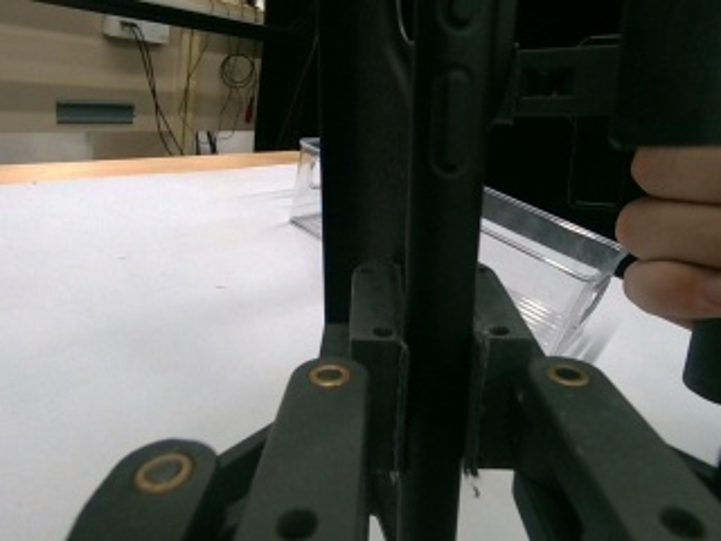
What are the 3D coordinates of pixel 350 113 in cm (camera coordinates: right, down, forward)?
(-0.2, -3.2, 10.0)

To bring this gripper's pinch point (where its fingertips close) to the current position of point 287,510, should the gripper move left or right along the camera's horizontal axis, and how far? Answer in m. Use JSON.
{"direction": "left", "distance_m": 0.020}

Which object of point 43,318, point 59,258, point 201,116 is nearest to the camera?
point 43,318

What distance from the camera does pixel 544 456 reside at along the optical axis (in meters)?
0.068

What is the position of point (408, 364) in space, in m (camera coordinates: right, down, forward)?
(0.008, 0.015, 0.080)

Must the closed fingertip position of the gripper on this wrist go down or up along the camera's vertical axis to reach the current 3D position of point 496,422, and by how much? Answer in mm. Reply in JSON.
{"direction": "down", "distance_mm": 18}

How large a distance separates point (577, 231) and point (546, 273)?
8.3cm

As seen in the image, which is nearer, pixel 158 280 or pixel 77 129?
pixel 158 280

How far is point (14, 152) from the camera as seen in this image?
1.550m

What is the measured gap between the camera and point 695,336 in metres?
0.150

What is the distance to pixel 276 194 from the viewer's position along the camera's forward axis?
491 millimetres

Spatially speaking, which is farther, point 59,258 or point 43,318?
point 59,258

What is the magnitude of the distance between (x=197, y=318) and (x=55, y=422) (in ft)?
0.310

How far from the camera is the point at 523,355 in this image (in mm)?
76

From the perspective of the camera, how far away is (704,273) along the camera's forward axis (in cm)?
13.3

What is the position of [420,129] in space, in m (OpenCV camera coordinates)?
(0.008, -0.020, 0.069)

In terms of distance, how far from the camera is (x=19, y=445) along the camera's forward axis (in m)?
0.187

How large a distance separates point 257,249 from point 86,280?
122 millimetres

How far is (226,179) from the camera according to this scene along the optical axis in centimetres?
49.6

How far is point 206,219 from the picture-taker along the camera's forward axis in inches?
15.83

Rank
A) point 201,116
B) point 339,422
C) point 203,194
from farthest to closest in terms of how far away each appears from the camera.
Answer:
point 201,116 > point 203,194 > point 339,422

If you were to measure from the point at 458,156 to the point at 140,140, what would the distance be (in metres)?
1.670

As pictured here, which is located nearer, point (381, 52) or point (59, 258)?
point (381, 52)

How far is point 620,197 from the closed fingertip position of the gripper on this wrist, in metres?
0.088

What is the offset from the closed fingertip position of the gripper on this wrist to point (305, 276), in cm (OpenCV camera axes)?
(-5.3, -0.2, 24.4)

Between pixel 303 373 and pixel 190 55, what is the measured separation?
167.1 cm

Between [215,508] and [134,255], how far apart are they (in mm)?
303
